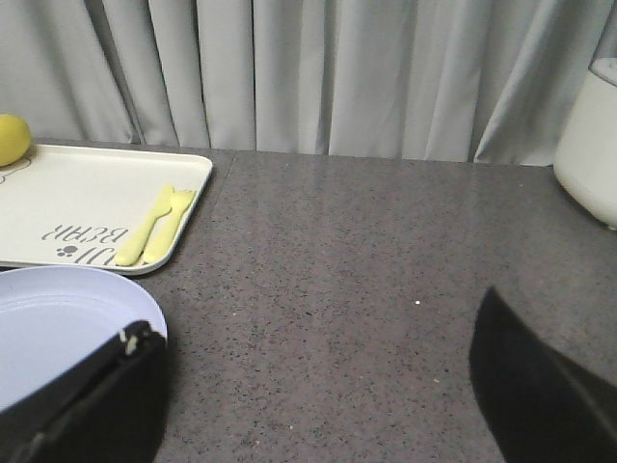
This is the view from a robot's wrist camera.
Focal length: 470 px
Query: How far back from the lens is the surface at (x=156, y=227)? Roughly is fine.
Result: 0.54 m from the camera.
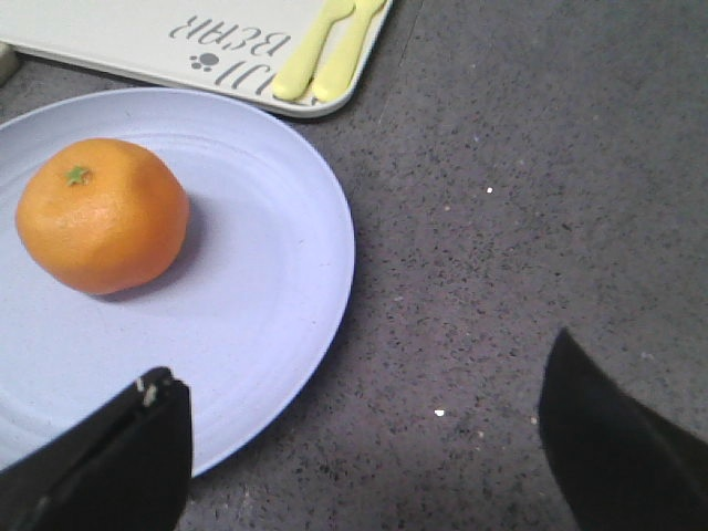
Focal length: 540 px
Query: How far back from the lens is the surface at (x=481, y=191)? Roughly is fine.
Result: 0.32 m from the camera.
